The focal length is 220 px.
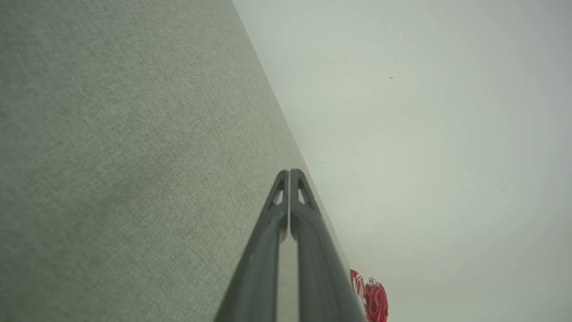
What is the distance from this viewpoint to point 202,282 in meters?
0.173

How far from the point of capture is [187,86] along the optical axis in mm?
213

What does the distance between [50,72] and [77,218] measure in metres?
0.086

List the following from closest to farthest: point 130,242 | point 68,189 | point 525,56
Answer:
point 68,189 < point 130,242 < point 525,56

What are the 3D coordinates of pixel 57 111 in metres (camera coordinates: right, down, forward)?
(-0.130, -0.033, 0.115)

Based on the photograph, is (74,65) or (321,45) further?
(321,45)

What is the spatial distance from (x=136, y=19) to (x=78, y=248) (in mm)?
189

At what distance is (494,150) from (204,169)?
2.084 ft

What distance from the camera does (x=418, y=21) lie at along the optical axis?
42.9 centimetres

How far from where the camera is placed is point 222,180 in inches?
8.87

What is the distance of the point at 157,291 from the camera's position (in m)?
0.141

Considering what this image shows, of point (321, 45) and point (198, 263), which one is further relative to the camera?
point (321, 45)

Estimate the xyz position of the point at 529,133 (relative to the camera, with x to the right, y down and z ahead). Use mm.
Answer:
(542, -82, 456)

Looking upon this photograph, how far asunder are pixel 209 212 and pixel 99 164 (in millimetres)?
94

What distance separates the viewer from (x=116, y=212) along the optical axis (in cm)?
13.1

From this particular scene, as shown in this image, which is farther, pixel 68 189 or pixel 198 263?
pixel 198 263

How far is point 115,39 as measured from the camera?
15.8 cm

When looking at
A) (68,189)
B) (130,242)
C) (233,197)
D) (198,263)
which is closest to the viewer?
(68,189)

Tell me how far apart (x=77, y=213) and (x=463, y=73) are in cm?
61.9

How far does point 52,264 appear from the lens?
0.098 meters

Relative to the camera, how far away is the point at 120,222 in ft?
0.432

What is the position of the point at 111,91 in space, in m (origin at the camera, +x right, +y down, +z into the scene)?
(-0.123, -0.055, 0.146)

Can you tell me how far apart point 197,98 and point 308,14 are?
400 mm
